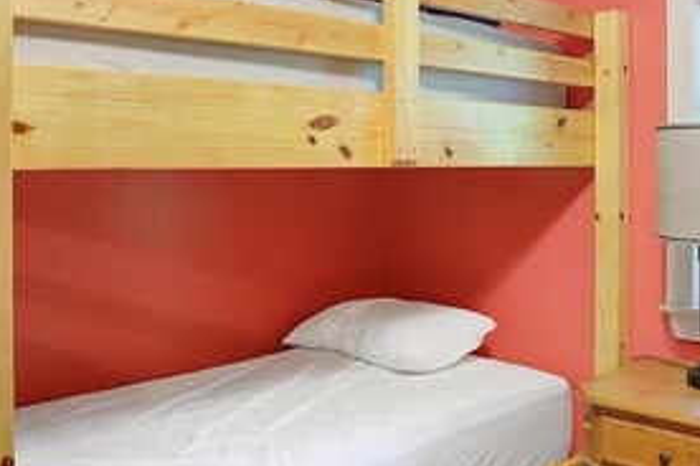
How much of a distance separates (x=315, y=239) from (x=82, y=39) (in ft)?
6.12

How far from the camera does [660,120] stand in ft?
8.23

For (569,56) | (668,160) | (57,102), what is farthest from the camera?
(569,56)

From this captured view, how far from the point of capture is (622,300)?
2599 millimetres

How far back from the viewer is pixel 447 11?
6.89ft

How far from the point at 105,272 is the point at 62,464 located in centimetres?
78

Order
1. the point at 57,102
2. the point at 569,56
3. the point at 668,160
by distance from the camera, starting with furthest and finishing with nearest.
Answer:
the point at 569,56
the point at 668,160
the point at 57,102

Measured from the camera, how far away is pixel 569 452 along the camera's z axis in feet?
8.93

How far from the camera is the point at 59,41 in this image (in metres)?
1.34

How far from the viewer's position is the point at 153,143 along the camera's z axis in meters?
1.42

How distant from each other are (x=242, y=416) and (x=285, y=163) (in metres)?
0.88

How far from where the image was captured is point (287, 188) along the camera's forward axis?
305 centimetres

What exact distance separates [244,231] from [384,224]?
729mm

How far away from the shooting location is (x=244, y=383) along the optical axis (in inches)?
99.3

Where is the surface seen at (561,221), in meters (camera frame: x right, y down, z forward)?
(0.73, -0.05, 2.77)

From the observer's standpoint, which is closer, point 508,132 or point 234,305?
point 508,132

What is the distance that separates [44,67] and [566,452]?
2085mm

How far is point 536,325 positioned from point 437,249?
1.73ft

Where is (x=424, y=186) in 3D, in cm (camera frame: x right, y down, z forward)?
(30, -20, 326)

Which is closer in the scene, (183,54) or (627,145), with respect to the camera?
(183,54)

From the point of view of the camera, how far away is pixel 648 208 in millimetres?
2564

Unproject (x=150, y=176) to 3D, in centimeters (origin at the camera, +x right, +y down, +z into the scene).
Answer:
(-65, -19, 262)

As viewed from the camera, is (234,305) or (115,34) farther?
(234,305)
